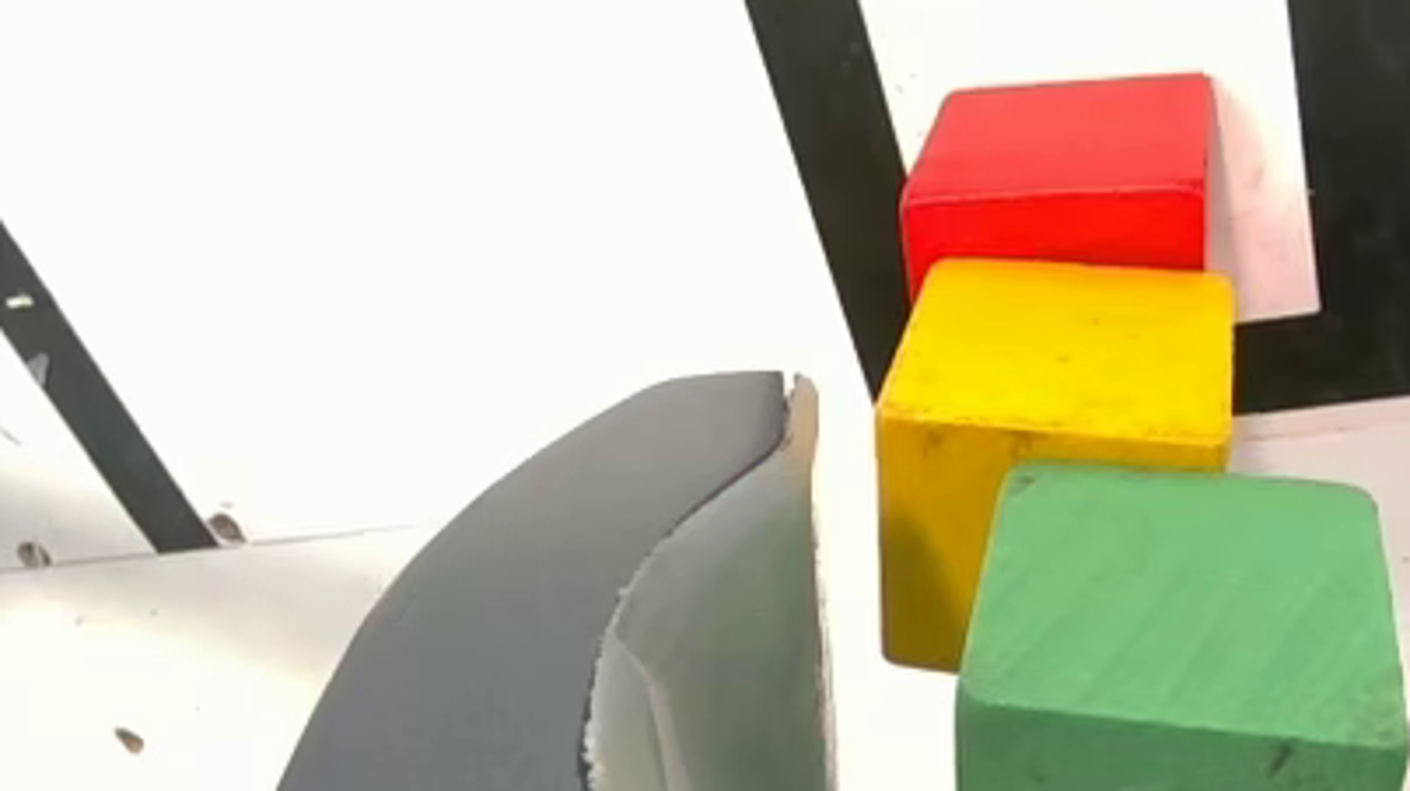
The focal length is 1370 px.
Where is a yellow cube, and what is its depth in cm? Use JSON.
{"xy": [1051, 351], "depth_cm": 16.1}
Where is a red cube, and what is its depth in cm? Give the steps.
Pixel: (1065, 180)
Endpoints: (904, 197), (1210, 166)
Size in pixels = √((1210 - 904)² + (197 - 166)²) = 308 px
Actual size ≈ 4.0 cm
Distance = focal length × actual size / size in pixels = 1370 × 4.0 / 308 = 17.8 cm
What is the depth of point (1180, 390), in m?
0.15
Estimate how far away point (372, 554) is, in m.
0.31
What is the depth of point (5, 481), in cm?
33.0
